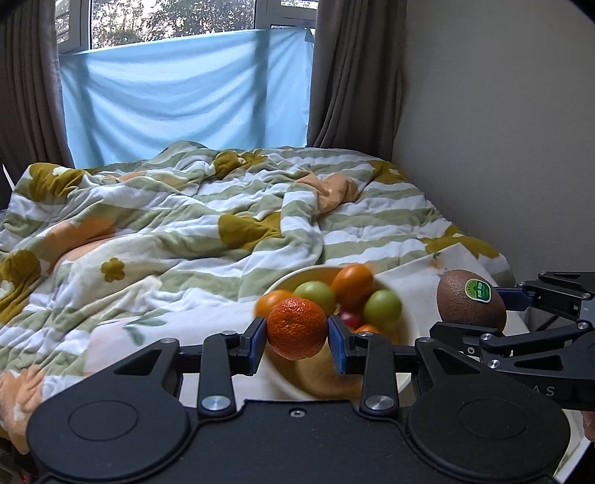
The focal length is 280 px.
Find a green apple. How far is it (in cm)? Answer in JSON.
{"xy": [315, 291], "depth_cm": 31.3}
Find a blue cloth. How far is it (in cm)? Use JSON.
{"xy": [230, 89], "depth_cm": 115.7}
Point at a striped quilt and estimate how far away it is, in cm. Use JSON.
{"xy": [145, 239], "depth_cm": 63.2}
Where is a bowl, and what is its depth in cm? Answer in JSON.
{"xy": [283, 372], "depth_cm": 26.6}
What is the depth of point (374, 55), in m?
1.036
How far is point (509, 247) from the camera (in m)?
0.765
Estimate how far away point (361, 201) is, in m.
0.915
